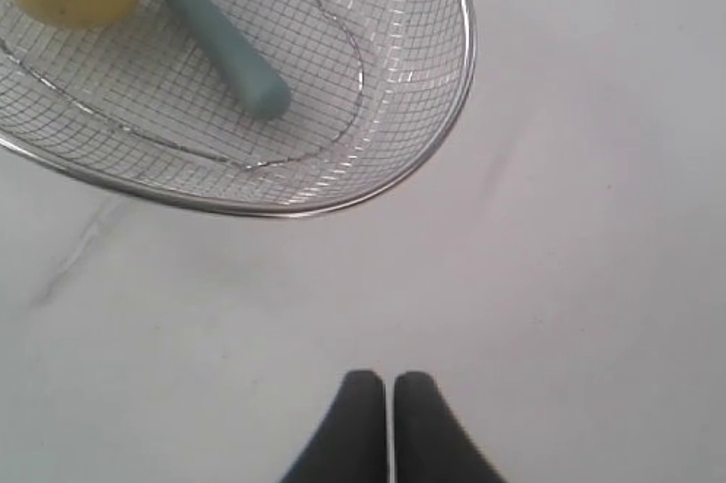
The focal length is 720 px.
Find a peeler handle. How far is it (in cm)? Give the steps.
Position in the image: (260, 91)
Edge pixels: (205, 53), (234, 28)
Apparent span = sqrt((234 - 205)^2 + (53 - 28)^2) = 38 px
Real span ≈ 2.0 cm
Distance from the camera = focal length * real span / apparent span = 720 * 2.0 / 38 = 37.9 cm
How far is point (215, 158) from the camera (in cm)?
37.3
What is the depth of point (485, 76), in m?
0.417
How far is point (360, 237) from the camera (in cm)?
37.9
